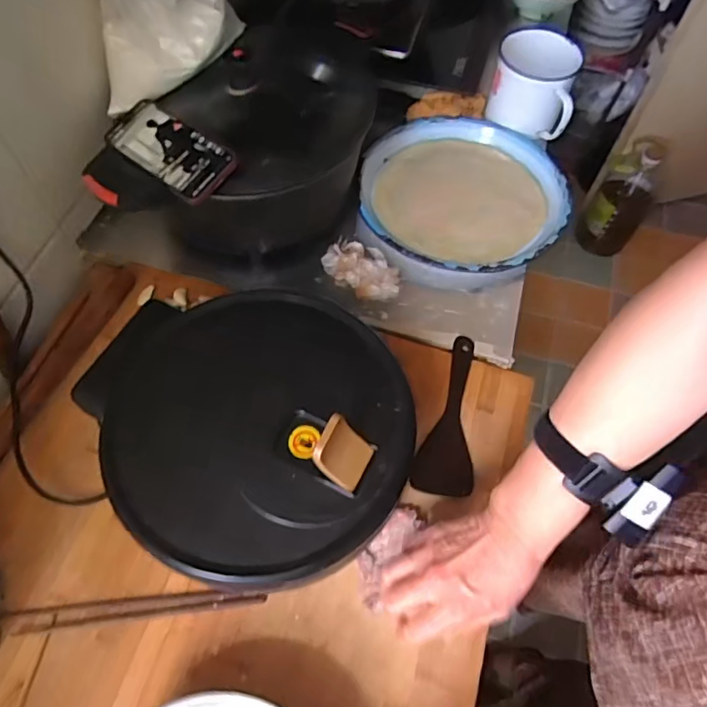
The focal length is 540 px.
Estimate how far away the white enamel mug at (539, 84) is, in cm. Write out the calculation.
Edge pixels: (553, 30), (527, 137)
True span across the view ≈ 17.2 cm
Span in the image = sqrt((553 - 527)^2 + (137 - 30)^2) = 110 px
Distance = focal length * true span / span in the image = 540 * 17.2 / 110 = 84.4 cm
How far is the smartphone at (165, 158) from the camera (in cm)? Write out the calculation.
Edge pixels: (119, 120), (222, 184)
True span across the view ≈ 14.0 cm
Span in the image = sqrt((222 - 119)^2 + (184 - 120)^2) = 121 px
Distance = focal length * true span / span in the image = 540 * 14.0 / 121 = 62.5 cm
